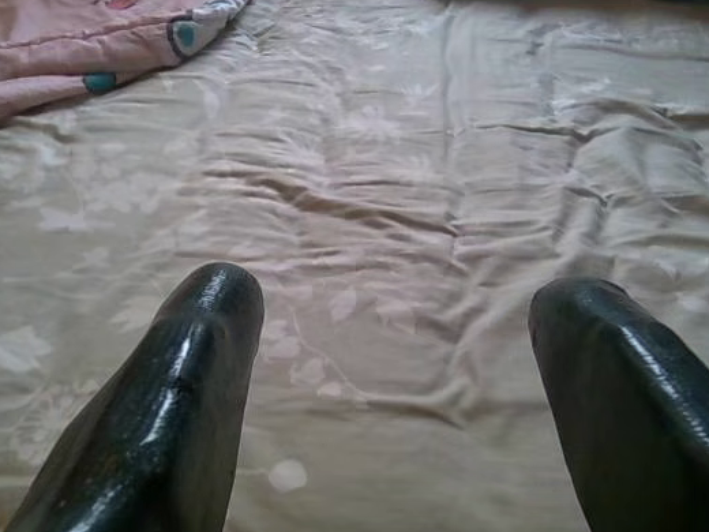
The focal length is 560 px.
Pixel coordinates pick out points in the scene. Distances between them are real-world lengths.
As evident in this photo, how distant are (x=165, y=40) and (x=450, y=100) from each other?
384 millimetres

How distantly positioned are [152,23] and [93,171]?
0.28 meters

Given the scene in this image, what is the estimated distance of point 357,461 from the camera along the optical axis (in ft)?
1.09

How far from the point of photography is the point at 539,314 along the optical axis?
10.0 centimetres

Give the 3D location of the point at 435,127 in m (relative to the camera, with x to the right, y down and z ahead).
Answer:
(0.095, -0.164, 0.650)

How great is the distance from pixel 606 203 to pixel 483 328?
0.22 metres

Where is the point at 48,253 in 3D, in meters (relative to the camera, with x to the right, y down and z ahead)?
(-0.259, -0.011, 0.461)

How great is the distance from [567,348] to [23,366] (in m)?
0.39

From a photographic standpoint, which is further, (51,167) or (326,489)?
(51,167)

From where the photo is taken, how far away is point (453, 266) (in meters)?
0.47

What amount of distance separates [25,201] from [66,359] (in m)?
0.21

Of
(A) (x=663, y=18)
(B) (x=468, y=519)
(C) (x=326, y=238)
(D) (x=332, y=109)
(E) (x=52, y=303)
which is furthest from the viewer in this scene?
(A) (x=663, y=18)

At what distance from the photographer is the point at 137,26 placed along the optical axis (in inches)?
27.96

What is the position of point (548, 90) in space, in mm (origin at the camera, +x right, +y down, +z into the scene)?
(257, -233, 725)

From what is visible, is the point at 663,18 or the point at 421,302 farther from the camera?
the point at 663,18

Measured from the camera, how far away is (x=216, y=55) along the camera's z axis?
782mm

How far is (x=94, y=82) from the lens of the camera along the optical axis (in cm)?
67.7

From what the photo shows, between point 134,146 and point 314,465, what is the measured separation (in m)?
0.42

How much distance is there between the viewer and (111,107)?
658mm

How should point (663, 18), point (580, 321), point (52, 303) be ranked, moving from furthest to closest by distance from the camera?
point (663, 18)
point (52, 303)
point (580, 321)

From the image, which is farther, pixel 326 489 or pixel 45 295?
pixel 45 295

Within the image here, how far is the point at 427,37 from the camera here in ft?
2.79

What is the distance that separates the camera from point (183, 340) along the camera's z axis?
0.07 meters
